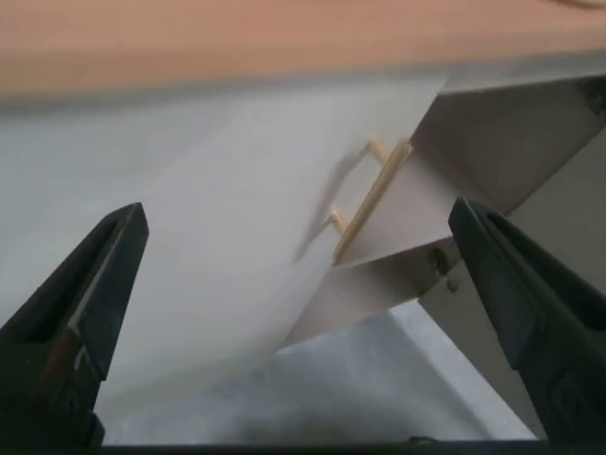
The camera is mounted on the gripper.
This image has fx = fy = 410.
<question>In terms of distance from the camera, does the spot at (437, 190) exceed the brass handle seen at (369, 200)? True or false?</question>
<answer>True</answer>
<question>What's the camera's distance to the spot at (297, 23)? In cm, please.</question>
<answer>It's 15.5cm away.</answer>
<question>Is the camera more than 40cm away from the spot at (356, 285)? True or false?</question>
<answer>True</answer>
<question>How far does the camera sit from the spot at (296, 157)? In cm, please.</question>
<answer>The depth is 26.3cm.</answer>
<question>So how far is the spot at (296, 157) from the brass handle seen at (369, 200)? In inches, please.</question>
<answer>That's roughly 3.0in.</answer>
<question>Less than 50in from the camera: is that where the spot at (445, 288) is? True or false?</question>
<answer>True</answer>
